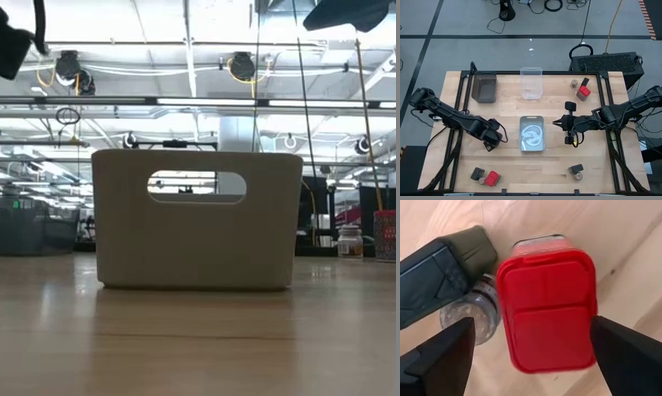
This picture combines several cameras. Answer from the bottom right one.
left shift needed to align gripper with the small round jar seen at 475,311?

yes

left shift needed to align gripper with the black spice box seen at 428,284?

yes

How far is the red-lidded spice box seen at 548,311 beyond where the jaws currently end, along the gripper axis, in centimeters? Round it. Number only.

1

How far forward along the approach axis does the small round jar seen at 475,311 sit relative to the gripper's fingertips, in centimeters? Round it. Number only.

4

